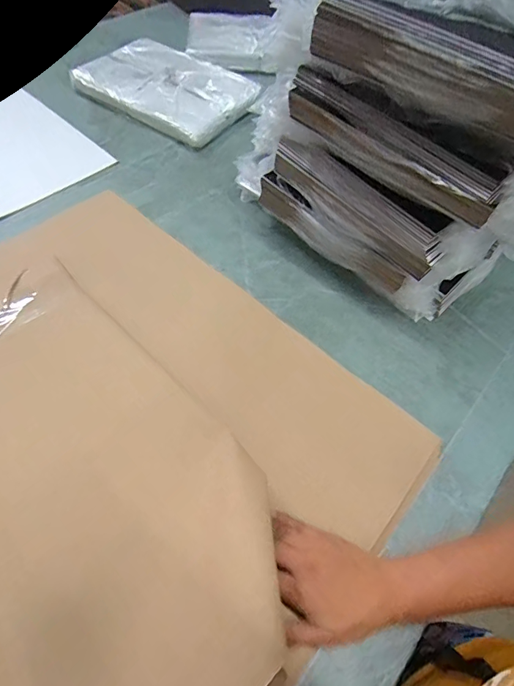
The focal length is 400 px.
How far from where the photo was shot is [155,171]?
714mm

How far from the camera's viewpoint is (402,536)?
427 millimetres

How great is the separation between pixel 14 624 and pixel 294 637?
0.22 metres

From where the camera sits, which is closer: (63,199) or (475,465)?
(475,465)

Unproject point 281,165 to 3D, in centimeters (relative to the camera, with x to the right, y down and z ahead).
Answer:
(3.4, -24.1, 54.9)

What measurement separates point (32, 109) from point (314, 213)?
0.63 metres

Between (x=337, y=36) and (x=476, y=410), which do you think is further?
(x=476, y=410)

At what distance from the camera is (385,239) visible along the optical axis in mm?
479

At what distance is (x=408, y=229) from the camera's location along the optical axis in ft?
1.49

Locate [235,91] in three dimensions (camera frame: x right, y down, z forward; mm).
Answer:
(-44, -509, 820)

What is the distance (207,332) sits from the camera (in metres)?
0.50

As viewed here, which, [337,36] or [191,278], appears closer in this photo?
[337,36]

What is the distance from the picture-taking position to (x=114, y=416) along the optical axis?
41.7 cm

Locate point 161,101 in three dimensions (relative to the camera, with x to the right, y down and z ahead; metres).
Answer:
(-0.183, -0.459, 0.771)

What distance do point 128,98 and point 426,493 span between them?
84.1cm

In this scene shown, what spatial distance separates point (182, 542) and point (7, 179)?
649mm

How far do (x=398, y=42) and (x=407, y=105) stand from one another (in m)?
0.05

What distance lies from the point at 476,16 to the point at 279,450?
0.44m

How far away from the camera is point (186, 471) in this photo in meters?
0.38

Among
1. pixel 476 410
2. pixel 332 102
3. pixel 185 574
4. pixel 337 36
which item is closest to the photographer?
pixel 185 574

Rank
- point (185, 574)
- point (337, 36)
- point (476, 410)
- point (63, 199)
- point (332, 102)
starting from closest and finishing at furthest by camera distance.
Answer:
point (185, 574)
point (337, 36)
point (332, 102)
point (476, 410)
point (63, 199)

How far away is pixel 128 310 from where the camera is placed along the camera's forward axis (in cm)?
50.4

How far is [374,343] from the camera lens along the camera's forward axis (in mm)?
540
